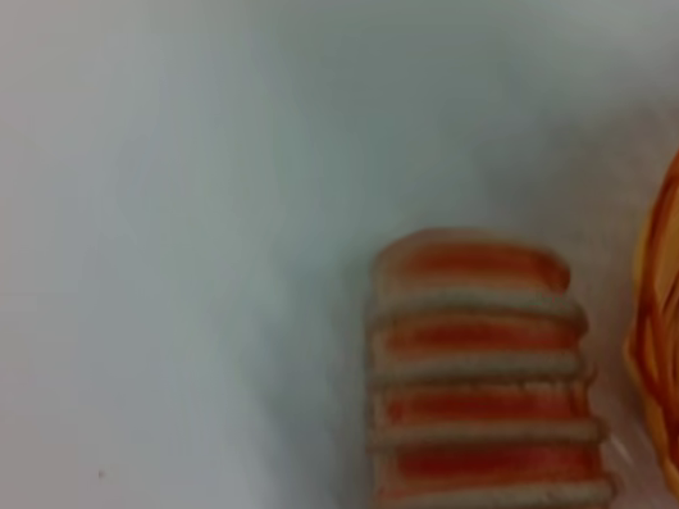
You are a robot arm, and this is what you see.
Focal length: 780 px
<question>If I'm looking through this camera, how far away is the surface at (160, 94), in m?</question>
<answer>0.228 m</answer>
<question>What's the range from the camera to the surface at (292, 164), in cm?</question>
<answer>23.1 cm</answer>
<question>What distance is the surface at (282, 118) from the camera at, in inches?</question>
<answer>9.2 in</answer>
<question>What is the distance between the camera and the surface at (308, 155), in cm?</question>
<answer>23.3 cm</answer>
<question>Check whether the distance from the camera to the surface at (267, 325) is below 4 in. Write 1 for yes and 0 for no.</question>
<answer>0</answer>
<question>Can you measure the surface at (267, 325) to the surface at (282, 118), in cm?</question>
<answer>6.4 cm</answer>
